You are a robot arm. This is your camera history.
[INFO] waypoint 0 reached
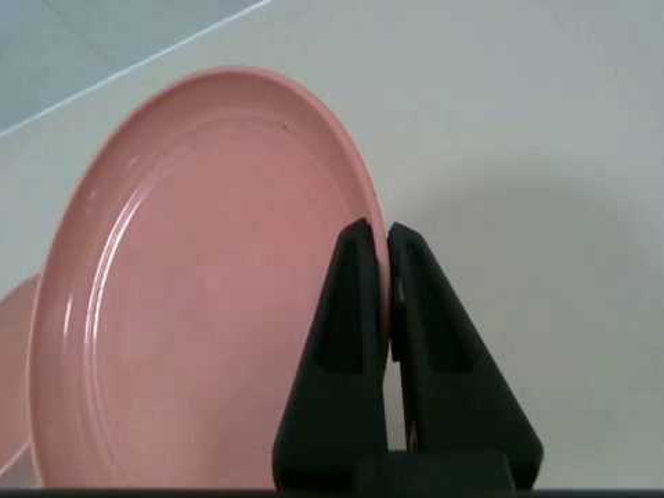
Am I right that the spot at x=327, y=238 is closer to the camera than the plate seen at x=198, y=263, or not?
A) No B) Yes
B) Yes
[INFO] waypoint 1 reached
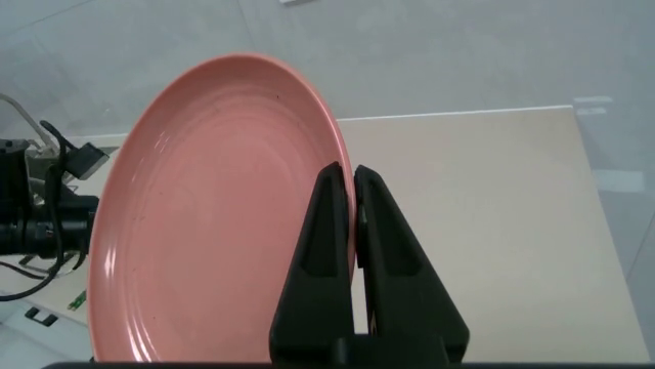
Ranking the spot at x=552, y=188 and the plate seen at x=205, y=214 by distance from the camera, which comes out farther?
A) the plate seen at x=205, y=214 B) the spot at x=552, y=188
B) the spot at x=552, y=188
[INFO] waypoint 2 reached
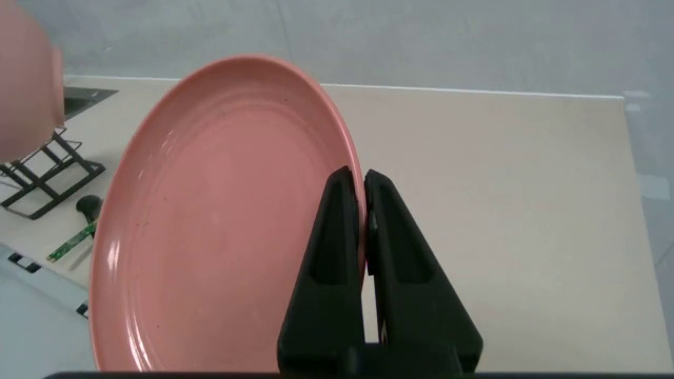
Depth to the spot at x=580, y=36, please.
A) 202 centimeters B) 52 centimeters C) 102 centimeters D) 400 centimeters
B) 52 centimeters
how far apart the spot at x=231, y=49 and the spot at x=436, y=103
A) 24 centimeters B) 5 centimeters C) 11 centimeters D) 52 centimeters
D) 52 centimeters
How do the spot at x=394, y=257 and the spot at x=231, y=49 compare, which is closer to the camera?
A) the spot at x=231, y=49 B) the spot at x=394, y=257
B) the spot at x=394, y=257
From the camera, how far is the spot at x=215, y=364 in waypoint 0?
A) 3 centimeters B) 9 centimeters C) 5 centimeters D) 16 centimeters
D) 16 centimeters
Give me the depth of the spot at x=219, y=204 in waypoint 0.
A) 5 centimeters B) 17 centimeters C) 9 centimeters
B) 17 centimeters
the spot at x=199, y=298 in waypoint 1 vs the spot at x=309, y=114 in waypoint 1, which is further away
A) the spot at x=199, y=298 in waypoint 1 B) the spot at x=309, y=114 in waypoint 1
A) the spot at x=199, y=298 in waypoint 1
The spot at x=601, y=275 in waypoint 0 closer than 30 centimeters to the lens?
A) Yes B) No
A) Yes
